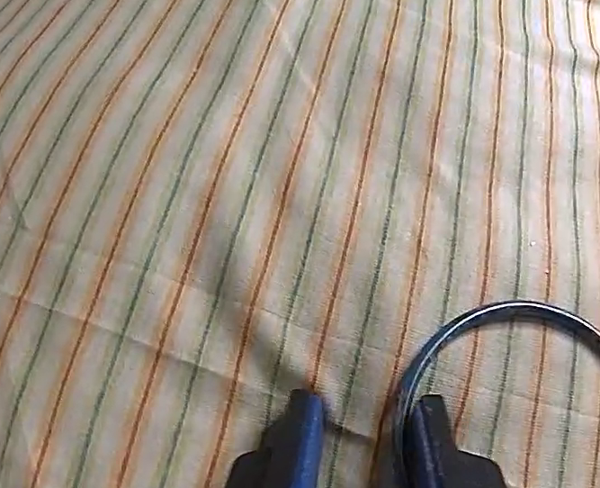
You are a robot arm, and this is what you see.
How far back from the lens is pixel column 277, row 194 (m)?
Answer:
0.142 m.
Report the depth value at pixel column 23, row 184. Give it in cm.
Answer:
It's roughly 13.6 cm from the lens.
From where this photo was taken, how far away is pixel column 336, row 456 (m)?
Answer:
Its depth is about 0.115 m.
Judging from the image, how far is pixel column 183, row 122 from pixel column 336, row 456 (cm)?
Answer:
Best guess: 9.5 cm.
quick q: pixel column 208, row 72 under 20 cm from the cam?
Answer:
yes
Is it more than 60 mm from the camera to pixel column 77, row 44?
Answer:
yes
